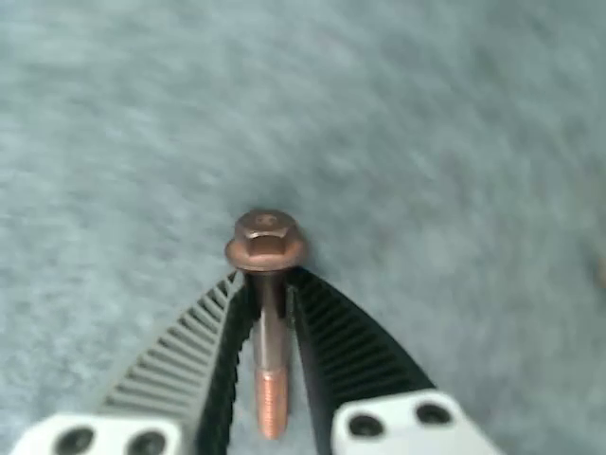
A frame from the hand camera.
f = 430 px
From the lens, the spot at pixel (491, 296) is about 121mm away.
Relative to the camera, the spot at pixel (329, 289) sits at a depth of 112mm.
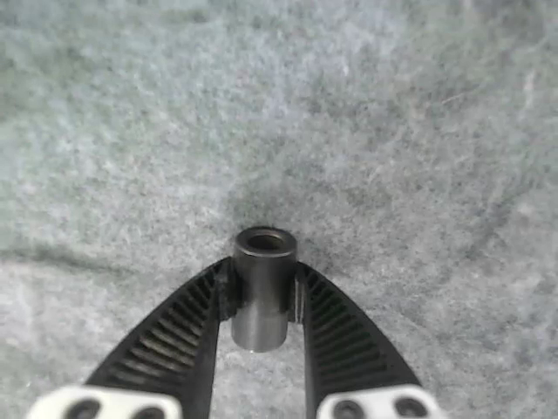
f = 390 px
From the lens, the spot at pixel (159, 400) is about 71mm away.
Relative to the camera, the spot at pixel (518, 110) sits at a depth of 103mm.
